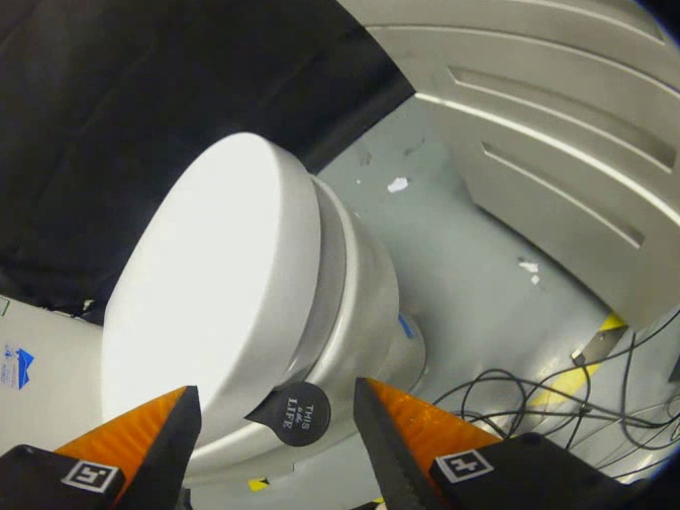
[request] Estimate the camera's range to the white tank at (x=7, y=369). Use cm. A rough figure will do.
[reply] 27 centimetres
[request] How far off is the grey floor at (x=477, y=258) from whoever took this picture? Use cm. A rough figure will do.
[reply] 60 centimetres
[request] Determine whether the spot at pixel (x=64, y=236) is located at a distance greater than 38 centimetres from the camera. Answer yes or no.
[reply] yes
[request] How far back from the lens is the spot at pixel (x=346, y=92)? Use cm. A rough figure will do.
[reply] 88 centimetres
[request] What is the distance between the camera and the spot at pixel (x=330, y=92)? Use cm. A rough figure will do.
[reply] 86 centimetres
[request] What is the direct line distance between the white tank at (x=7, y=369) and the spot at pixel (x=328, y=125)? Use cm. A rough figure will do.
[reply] 104 centimetres
